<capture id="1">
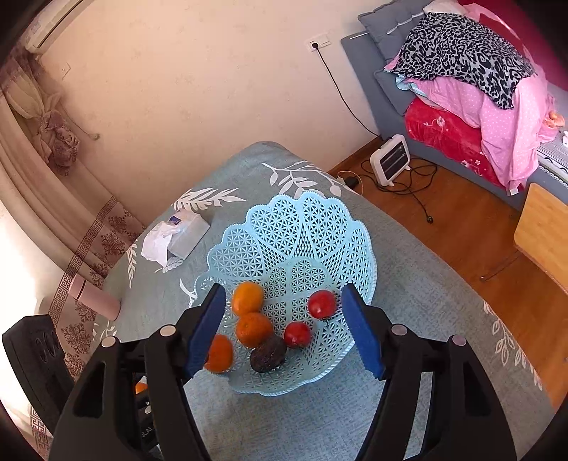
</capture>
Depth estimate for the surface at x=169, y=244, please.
15.1 inches
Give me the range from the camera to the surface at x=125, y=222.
41.1 inches
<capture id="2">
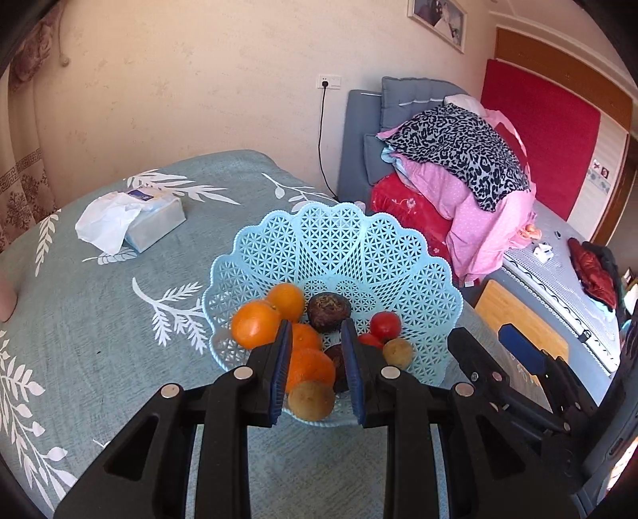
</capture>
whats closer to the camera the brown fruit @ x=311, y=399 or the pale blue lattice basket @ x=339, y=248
The brown fruit
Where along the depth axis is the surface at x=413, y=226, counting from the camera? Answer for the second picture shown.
50.5 inches
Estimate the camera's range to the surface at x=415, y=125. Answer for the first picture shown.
39.4 inches
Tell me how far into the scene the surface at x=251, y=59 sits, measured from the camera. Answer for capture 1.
36.0 inches
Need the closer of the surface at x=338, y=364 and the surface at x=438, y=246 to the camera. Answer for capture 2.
The surface at x=338, y=364
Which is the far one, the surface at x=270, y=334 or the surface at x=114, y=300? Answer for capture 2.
The surface at x=114, y=300
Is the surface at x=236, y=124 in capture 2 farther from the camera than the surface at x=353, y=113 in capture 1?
No
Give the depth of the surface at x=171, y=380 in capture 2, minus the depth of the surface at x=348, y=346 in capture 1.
1.6 inches
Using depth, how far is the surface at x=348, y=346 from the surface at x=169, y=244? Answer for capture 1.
14.5 inches
